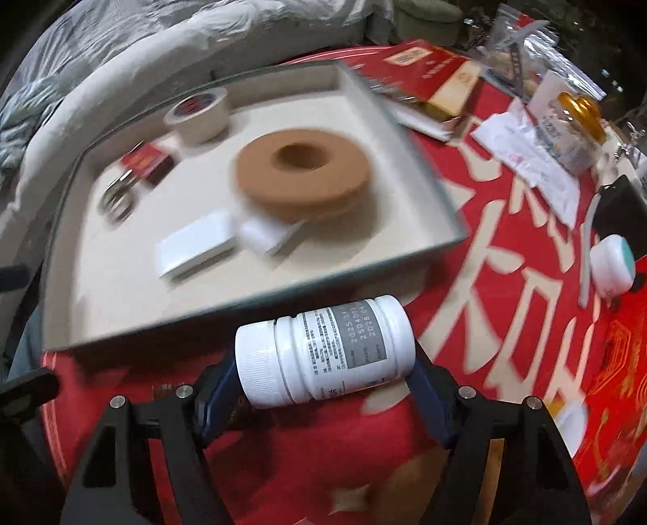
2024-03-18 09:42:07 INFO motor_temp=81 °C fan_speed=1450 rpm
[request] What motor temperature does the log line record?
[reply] The log line records a motor temperature of 81 °C.
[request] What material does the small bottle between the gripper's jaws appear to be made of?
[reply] White plastic
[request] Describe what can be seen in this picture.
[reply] A black gripper holds a white labelled bottle in front of a shallow tray containing a brown ring, a roll of tape and other small items, all on a red cloth with pale printed characters.
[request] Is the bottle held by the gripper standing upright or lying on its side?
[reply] Lying on its side
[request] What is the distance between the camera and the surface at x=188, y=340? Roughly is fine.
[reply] Its depth is about 120 mm.
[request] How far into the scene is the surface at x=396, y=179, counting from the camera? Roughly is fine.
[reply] Estimated at 154 mm.
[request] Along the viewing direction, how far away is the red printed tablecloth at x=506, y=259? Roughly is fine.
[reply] Its depth is about 145 mm.
